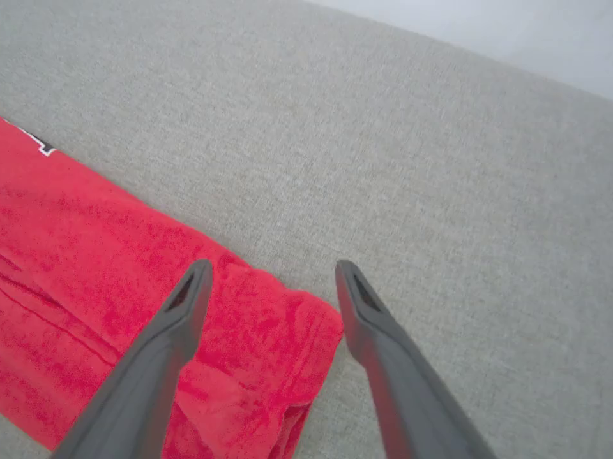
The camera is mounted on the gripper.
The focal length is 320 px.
(1) Is it more than 30 cm from the camera to the point at (103, 195)?
Solution: no
(2) Tell me how far into the scene the point at (546, 50) sits, measured from the camera.
Solution: 39.3 cm
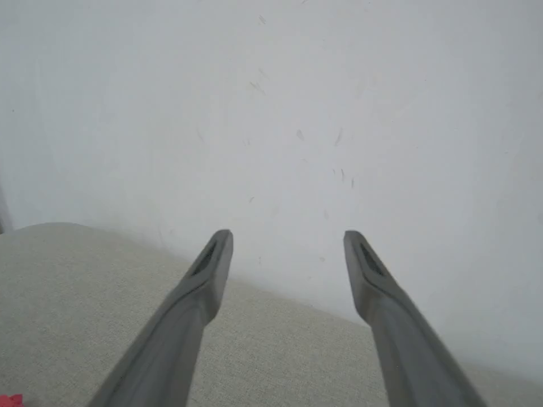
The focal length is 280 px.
(3) Is it more than 20 cm from the camera to the point at (481, 343)?
Solution: yes
(4) Tell me how far into the scene the point at (184, 345) sits, measured from the camera.
Solution: 6.6 cm
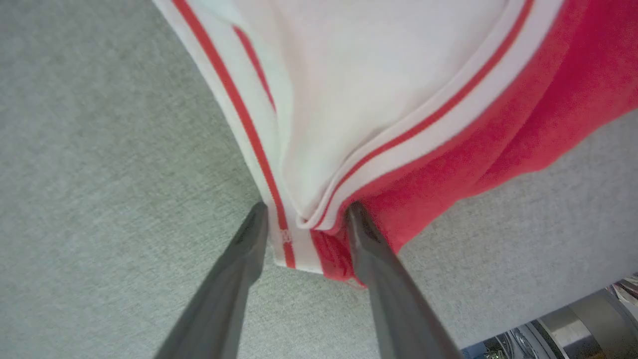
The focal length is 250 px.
(5) Is it more than 6.5 cm from the camera to the point at (564, 156)?
Solution: yes
(6) Tell me how far into the scene the point at (344, 152) sits, measured from the camera.
Solution: 10.4 cm
